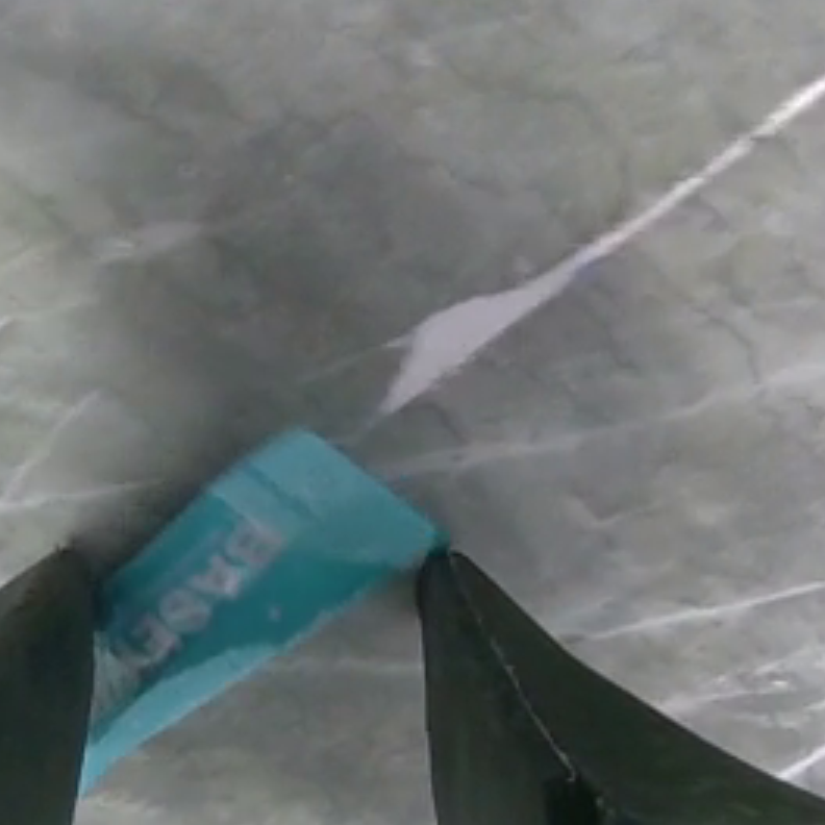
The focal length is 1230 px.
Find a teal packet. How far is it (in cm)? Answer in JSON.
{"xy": [292, 532], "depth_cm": 14.0}
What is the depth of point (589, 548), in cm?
14.8
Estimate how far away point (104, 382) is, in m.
0.138
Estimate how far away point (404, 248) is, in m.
0.129
